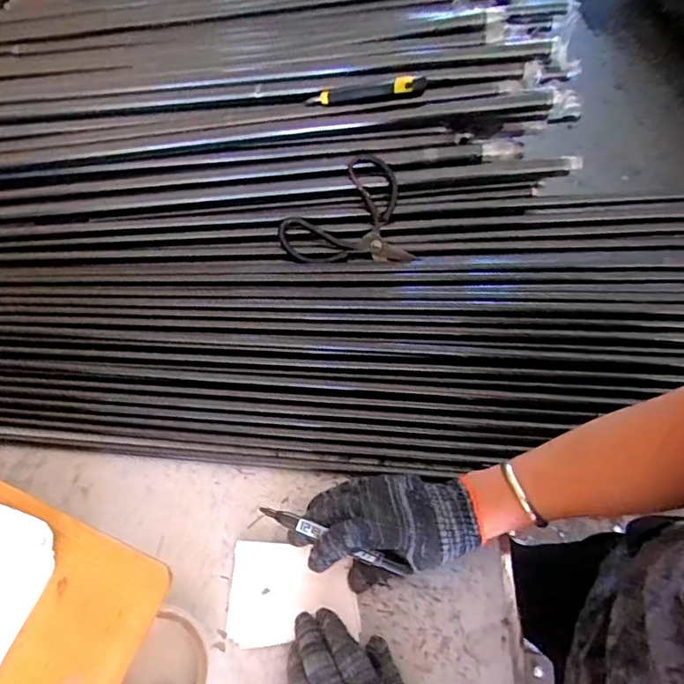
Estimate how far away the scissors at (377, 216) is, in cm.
66.3
